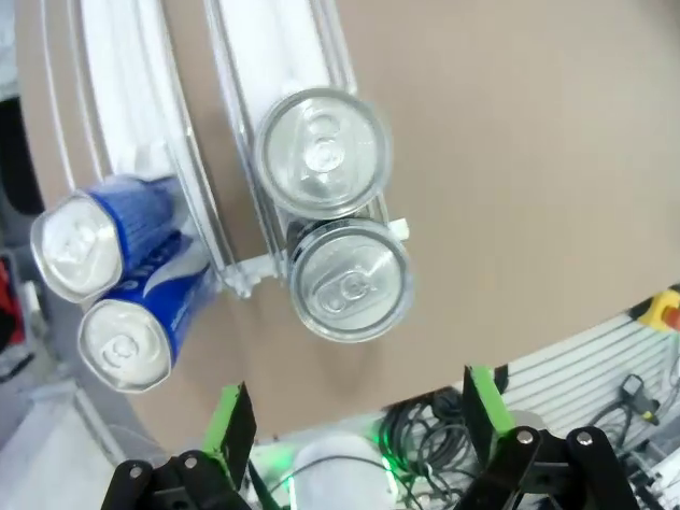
Distance of the point at (499, 445) from the lens?
1. 5.2 cm
2. 25.8 cm
3. 8.8 cm
4. 15.1 cm
3. 8.8 cm
Distance of the point at (330, 194) from the lens?
1. 15.2 cm
2. 7.2 cm
1. 15.2 cm
Distance of the point at (461, 357) from the lens?
1. 65.5 cm
2. 120.5 cm
3. 19.4 cm
4. 35.6 cm
4. 35.6 cm
Distance of the point at (481, 311) from the lens?
1. 24.5 cm
2. 34.6 cm
2. 34.6 cm
